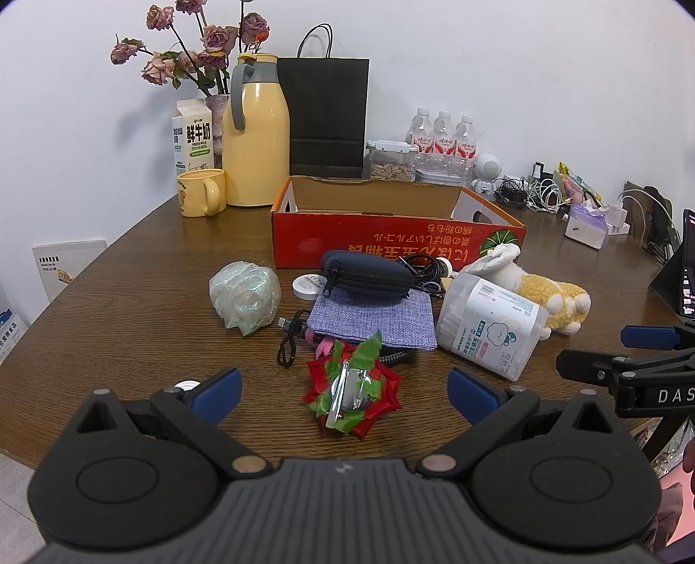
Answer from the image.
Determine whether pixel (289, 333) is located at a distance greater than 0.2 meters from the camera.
Yes.
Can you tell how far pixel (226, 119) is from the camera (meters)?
0.526 meters.
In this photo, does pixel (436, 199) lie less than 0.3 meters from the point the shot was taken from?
No.
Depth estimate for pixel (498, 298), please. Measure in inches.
9.1 inches.
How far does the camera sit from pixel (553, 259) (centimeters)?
48.8 centimeters.
